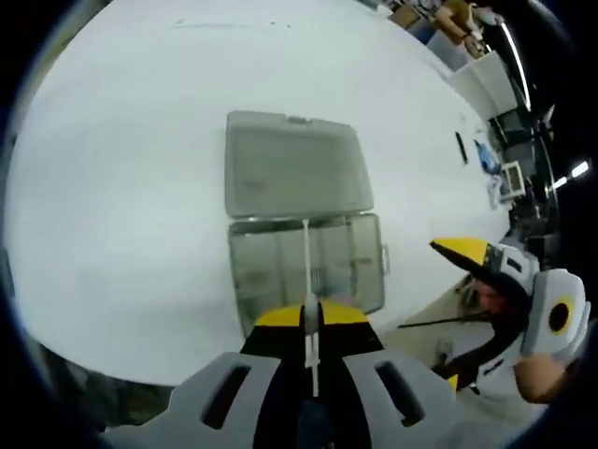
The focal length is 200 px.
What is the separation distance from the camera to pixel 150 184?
0.544 feet

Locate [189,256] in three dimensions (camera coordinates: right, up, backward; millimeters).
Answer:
(-122, -40, -177)

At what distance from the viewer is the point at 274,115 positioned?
203mm

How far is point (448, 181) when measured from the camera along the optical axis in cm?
40.7

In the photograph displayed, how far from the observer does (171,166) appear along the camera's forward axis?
0.177 metres

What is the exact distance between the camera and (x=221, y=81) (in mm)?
209

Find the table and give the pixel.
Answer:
[121, 187]

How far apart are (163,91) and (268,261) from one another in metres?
0.269

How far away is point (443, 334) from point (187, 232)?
102.52 inches

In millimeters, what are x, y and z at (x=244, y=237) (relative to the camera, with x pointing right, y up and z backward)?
(-67, -21, -204)

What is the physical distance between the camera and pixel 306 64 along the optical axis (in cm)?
27.0

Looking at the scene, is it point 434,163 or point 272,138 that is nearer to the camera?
point 272,138

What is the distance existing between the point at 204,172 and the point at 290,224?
0.374 ft

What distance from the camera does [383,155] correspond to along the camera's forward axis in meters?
0.307

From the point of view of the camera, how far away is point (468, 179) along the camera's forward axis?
0.488m

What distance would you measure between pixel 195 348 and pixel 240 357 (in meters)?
0.176

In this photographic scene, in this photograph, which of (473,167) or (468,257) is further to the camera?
(473,167)

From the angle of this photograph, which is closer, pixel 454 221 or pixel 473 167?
pixel 454 221

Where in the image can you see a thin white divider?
[306, 262]
